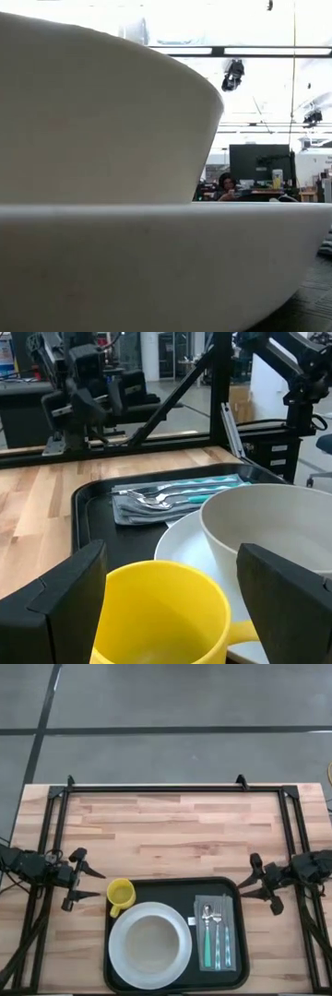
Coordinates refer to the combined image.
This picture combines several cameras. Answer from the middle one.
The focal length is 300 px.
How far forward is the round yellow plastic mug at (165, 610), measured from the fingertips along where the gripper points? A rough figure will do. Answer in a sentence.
The gripper's remaining advance to be level with the round yellow plastic mug at (165, 610) is 0.10 meters.
